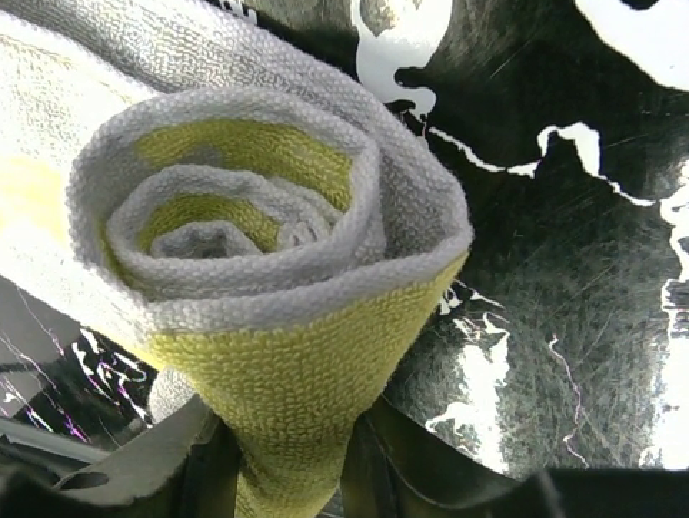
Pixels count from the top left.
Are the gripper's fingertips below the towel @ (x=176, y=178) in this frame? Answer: Yes.
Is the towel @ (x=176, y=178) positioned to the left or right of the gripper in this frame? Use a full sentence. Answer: Measured against the claw, the towel lies left.
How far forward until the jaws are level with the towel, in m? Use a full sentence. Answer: Only counting the approach direction, the towel is forward of the fingertip plane by 0.007 meters.
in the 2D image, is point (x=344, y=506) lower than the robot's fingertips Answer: Yes.
